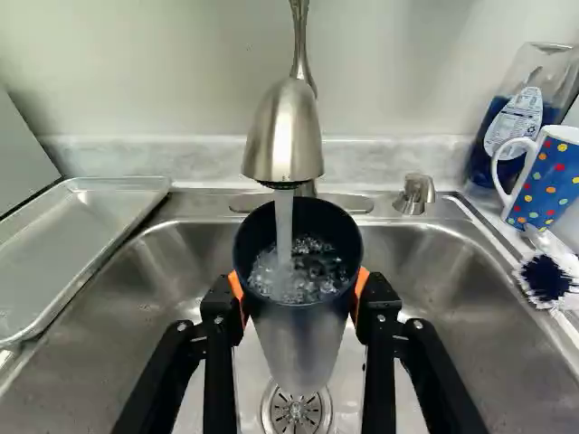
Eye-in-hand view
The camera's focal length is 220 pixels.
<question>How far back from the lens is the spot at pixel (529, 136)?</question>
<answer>31.1 cm</answer>
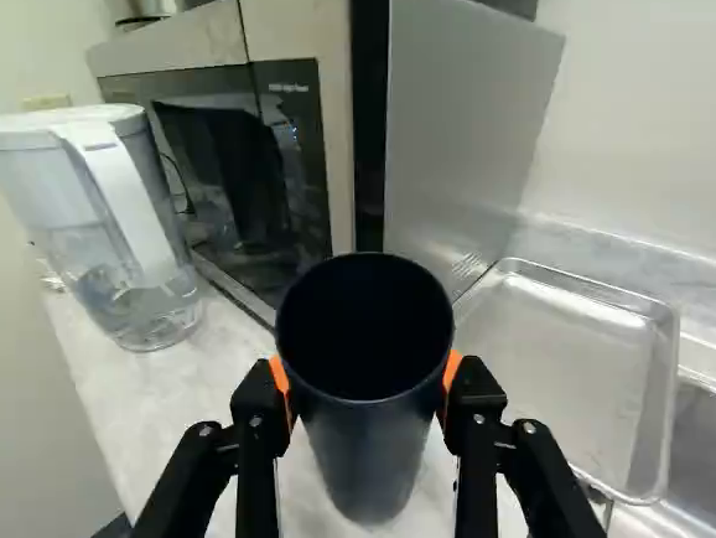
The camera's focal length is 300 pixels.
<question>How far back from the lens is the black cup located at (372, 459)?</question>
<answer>11.5 cm</answer>
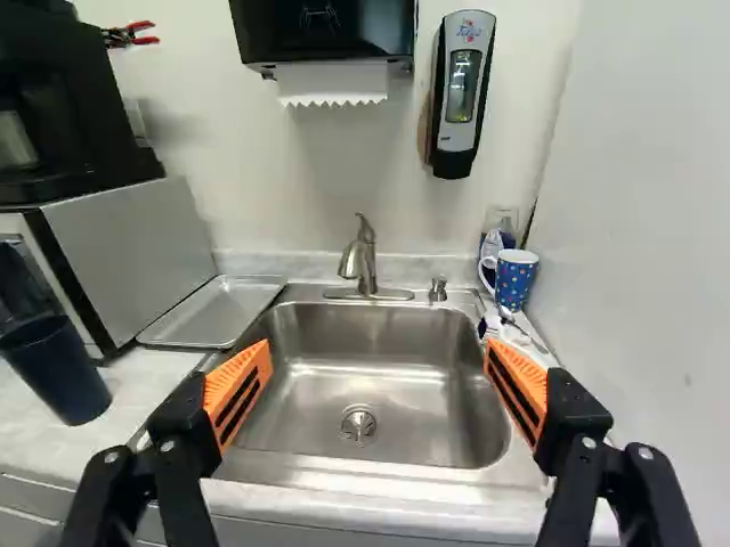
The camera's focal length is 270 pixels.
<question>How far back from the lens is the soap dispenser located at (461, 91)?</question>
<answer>54.8 cm</answer>
